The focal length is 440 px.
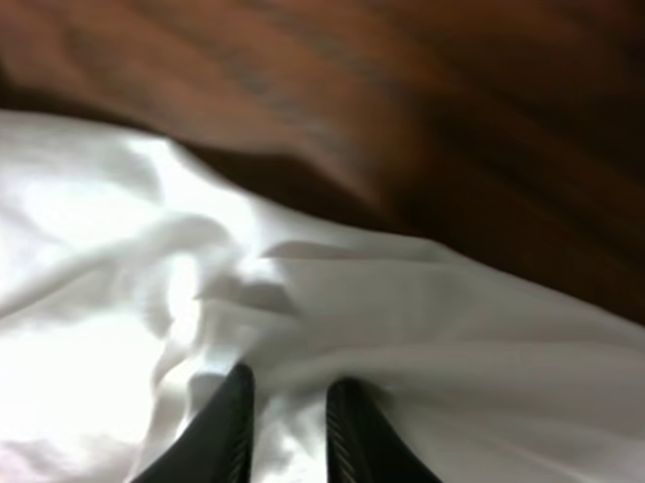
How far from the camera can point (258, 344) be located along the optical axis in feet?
0.35

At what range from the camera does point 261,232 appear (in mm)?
106

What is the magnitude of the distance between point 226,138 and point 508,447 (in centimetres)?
10.1

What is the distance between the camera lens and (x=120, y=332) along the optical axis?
10.9 cm

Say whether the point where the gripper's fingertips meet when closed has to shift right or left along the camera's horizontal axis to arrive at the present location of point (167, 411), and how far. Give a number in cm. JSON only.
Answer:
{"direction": "left", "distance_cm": 3.3}

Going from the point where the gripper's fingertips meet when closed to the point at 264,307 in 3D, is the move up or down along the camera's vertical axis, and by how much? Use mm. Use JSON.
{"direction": "up", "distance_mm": 18}

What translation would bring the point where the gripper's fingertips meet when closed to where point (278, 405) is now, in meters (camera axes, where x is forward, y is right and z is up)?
(0.011, -0.003, -0.006)

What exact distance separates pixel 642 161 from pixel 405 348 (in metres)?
0.06

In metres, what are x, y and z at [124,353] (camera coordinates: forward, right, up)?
(0.109, -0.052, -0.029)

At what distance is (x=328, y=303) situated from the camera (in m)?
0.10

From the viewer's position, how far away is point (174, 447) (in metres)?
0.06

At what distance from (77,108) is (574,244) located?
126mm

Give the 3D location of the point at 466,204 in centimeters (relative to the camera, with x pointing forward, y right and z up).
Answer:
(10.2, 3.3, 0.8)

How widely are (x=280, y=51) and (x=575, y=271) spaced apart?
8.4cm

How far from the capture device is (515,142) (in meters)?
0.10

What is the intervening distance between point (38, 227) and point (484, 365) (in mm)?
116

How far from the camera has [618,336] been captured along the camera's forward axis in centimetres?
10.3

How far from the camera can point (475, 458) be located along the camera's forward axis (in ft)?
0.35

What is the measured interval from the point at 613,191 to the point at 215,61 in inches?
3.66

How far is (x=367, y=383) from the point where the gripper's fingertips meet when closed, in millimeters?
21

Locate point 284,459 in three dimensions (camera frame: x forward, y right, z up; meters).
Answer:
(0.106, -0.010, -0.053)

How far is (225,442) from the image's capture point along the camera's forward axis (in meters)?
0.06
